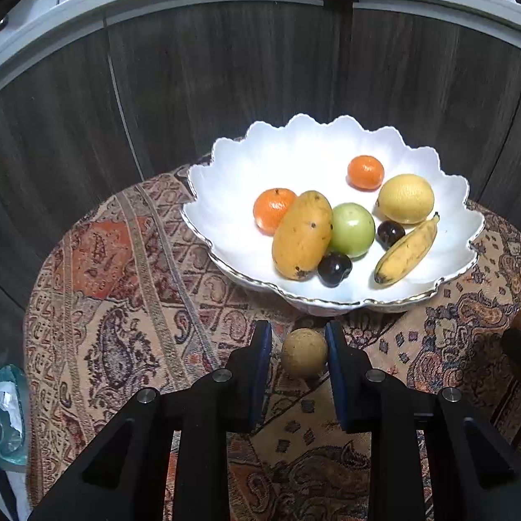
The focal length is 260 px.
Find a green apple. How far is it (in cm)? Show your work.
Location: (353, 237)
Edge pixels: (351, 258), (355, 203)
Apparent size = √((355 − 351)² + (258 − 203)²) = 55 px
True size ≈ 4.7 cm
Depth = focal length × true size ÷ apparent size = 260 × 4.7 ÷ 55 = 22.2 cm
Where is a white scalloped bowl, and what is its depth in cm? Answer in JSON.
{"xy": [302, 156], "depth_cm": 31.2}
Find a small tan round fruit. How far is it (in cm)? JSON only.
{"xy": [304, 355], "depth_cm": 10.8}
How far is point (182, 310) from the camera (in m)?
0.201
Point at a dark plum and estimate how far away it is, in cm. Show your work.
Location: (334, 267)
Edge pixels: (321, 279), (347, 255)
Apparent size = √((347 − 321)² + (279 − 255)²) = 35 px
True size ≈ 2.9 cm
Depth = focal length × true size ÷ apparent size = 260 × 2.9 ÷ 35 = 21.5 cm
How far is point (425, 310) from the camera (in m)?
0.207
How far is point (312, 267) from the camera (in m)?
0.196
